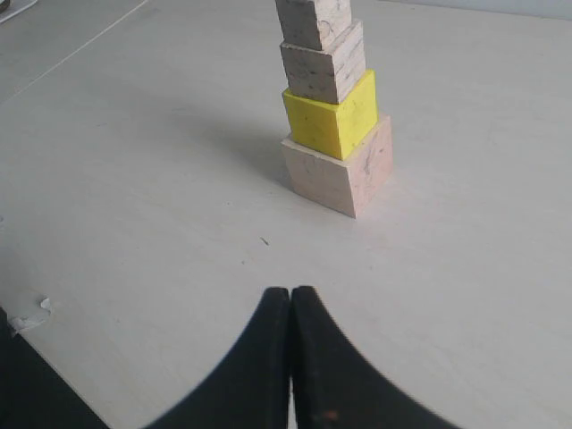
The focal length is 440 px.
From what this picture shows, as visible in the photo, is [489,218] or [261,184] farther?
[261,184]

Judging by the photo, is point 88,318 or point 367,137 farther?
point 88,318

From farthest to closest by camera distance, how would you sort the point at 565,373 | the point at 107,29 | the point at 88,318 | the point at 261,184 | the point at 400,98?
the point at 107,29
the point at 400,98
the point at 261,184
the point at 88,318
the point at 565,373

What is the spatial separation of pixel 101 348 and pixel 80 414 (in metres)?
0.058

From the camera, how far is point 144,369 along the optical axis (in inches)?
15.99

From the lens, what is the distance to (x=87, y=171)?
0.615 meters

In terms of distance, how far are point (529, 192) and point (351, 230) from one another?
175mm

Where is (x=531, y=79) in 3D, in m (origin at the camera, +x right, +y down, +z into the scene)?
(0.297, -0.143, 0.535)

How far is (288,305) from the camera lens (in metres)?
0.104

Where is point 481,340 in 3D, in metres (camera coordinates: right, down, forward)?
(0.157, 0.114, 0.354)

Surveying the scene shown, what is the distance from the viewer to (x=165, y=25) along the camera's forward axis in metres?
0.852

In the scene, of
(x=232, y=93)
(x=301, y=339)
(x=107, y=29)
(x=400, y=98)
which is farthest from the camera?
(x=107, y=29)

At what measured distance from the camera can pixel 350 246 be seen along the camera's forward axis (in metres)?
0.440

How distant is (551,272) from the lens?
0.378 metres

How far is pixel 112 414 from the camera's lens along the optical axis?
1.269 feet

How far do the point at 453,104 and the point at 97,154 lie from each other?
1.594 ft

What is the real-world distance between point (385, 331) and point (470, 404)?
81 millimetres

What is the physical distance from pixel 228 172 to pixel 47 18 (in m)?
0.743

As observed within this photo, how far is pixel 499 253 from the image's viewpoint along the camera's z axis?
0.400 metres

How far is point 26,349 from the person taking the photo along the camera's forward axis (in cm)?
45.5

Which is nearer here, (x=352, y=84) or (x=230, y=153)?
(x=352, y=84)

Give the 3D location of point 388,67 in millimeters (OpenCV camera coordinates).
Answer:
(144, -181, 615)

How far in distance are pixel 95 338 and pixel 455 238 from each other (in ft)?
1.196
